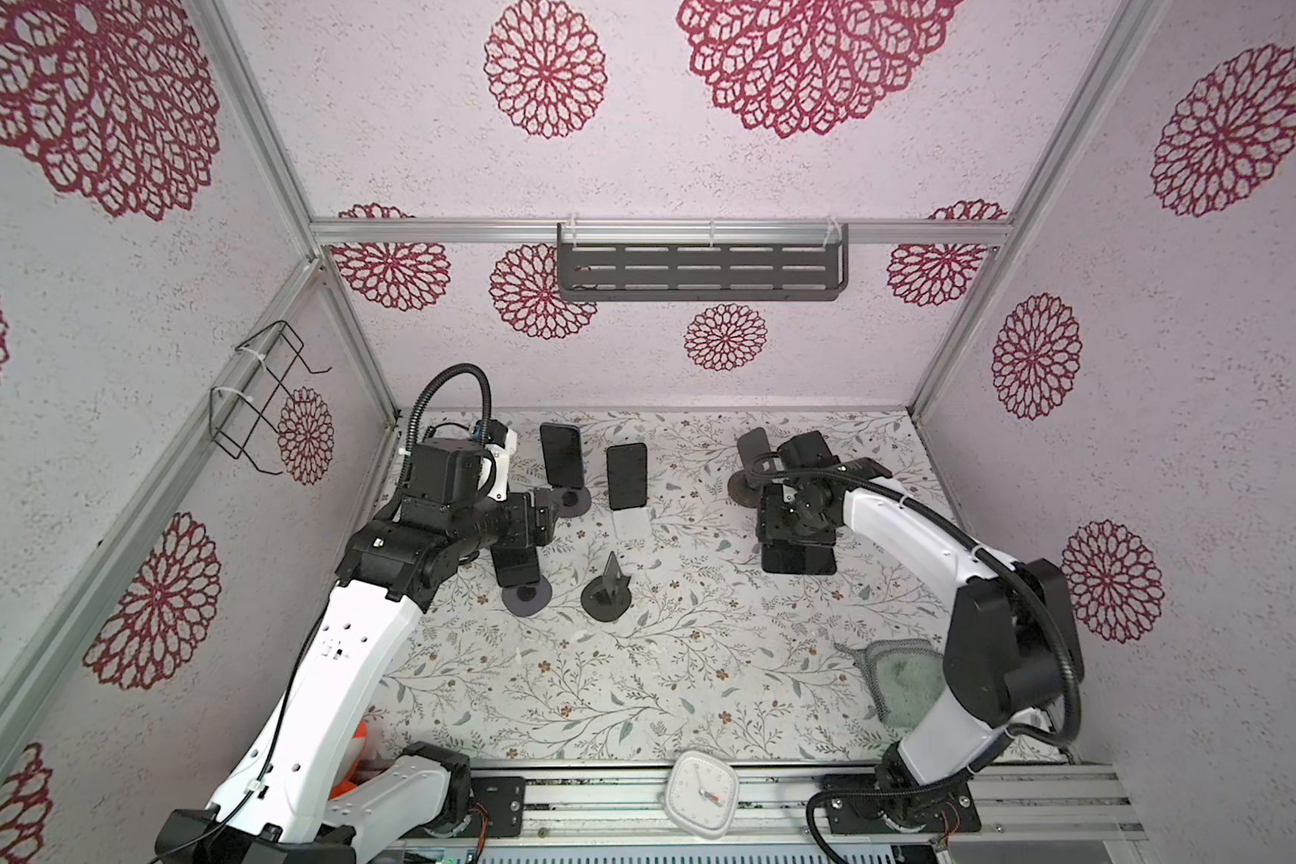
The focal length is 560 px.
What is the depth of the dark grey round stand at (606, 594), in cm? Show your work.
True size ~ 10.0 cm
Edges: (586, 614), (627, 573)
Apparent size = sqrt((627 - 586)**2 + (614 - 573)**2) = 58 px
Distance from the camera = focal length * true size / apparent size = 560 * 10.0 / 58 = 96.6 cm
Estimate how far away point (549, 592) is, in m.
0.97
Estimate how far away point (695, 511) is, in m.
1.07
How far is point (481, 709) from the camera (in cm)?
84.1
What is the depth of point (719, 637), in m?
0.91
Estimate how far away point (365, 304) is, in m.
1.07
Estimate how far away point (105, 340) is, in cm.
59.3
